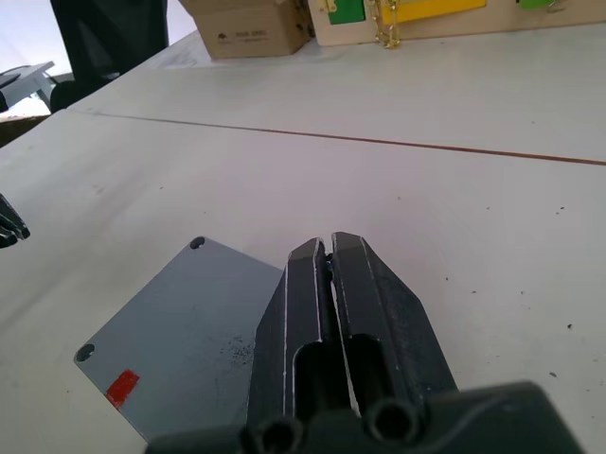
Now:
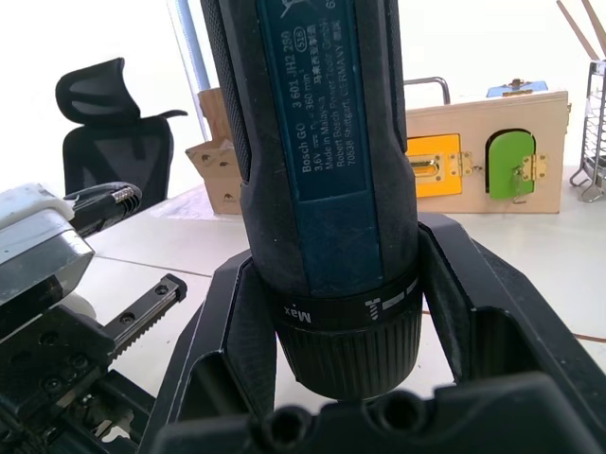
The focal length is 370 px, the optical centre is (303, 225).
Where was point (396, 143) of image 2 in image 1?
moved
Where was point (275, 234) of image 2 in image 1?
moved
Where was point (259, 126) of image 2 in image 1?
moved
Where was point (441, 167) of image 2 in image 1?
out of view
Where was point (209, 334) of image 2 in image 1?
on the gripper
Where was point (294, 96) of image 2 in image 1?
out of view
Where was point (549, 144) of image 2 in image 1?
out of view
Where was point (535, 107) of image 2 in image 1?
out of view
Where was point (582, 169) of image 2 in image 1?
out of view
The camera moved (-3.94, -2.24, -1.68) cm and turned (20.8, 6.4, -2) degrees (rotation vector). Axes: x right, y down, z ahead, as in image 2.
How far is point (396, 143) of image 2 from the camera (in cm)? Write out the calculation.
Same point in image 1: it moved, so can't triangulate
Depth by eye ≈ 6.7 cm
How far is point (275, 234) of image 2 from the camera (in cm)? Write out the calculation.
Same point in image 1: it moved, so can't triangulate
Depth by eye ≈ 7.1 cm
